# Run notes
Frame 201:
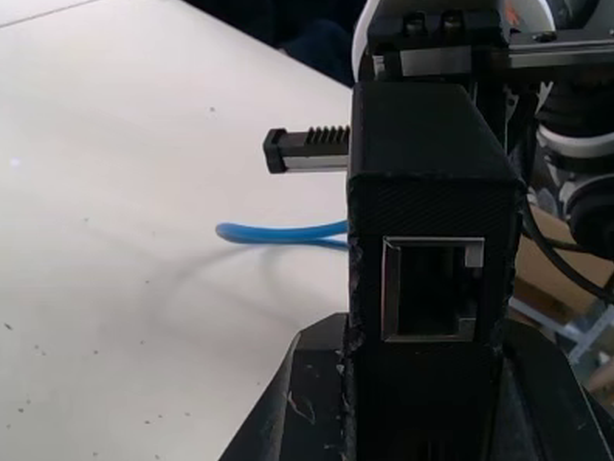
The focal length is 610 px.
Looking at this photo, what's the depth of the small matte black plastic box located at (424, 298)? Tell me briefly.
7.7 centimeters from the camera.
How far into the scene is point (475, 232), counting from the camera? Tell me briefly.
Approximately 7.5 centimeters.
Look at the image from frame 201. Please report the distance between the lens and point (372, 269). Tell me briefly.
Somewhere near 7.7 centimeters.
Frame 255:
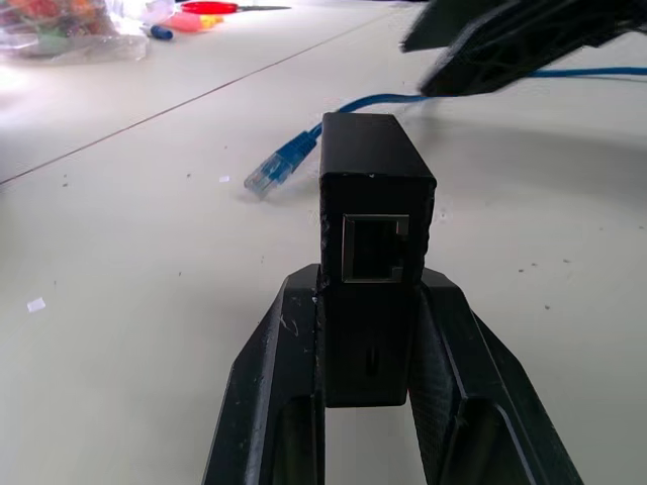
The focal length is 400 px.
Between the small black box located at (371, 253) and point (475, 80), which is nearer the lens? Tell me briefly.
Looks like the small black box located at (371, 253).
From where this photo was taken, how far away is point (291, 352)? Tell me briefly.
6.4 centimeters, roughly.
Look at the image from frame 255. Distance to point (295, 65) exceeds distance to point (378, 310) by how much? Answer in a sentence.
The gap is 26.8 centimeters.
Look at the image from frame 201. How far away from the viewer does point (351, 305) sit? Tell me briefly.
7.9 centimeters.
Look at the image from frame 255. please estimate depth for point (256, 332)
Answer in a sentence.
The camera is 7.1 centimeters from point (256, 332).
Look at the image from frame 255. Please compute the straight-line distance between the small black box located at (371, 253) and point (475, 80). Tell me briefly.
approx 11.1 centimeters
